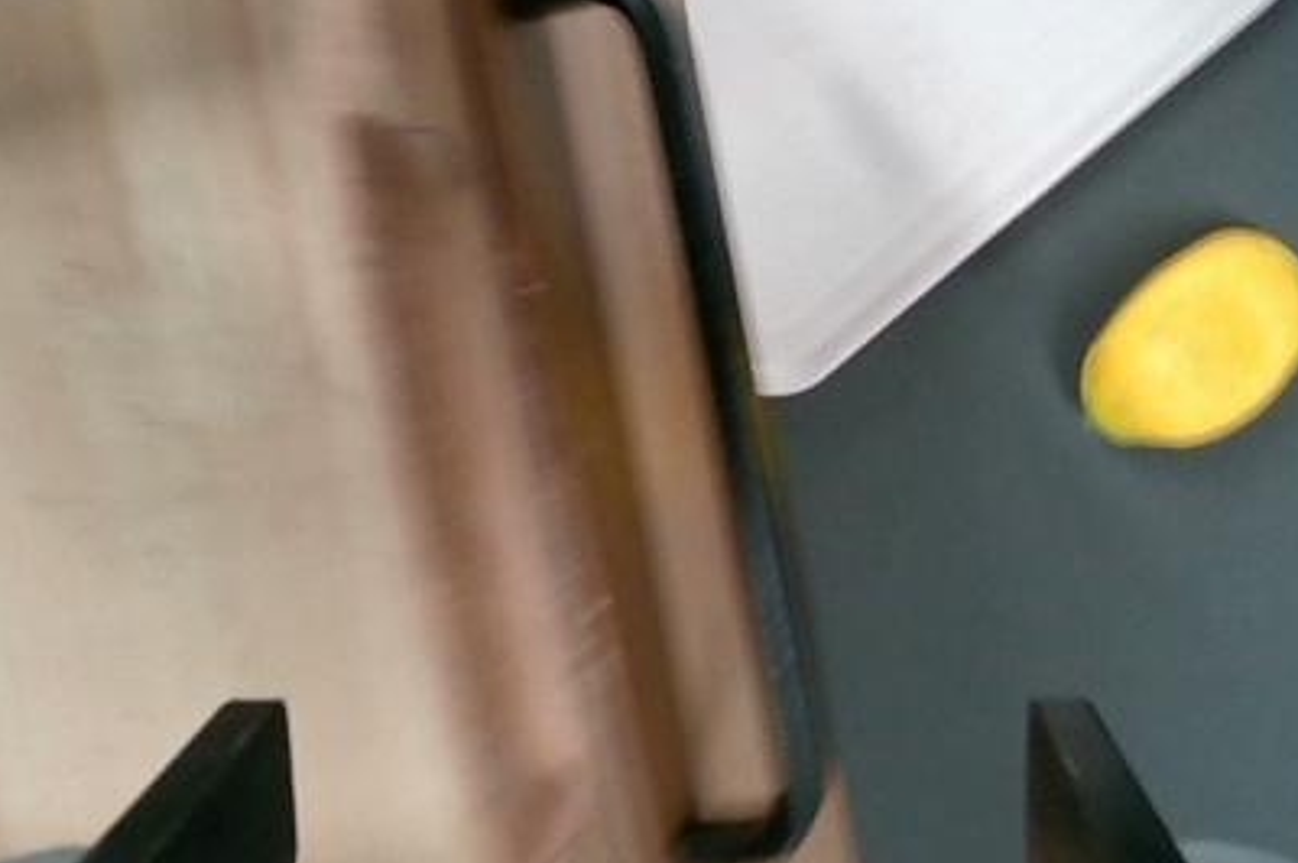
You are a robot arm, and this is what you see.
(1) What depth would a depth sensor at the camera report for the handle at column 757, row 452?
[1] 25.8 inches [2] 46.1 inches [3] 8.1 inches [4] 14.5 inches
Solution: [3] 8.1 inches
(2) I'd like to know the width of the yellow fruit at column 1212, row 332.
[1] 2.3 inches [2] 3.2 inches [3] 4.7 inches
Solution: [1] 2.3 inches
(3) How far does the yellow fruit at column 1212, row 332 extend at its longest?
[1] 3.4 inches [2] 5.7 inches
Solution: [1] 3.4 inches
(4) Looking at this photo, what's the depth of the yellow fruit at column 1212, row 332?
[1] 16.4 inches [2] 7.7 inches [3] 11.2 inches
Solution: [1] 16.4 inches
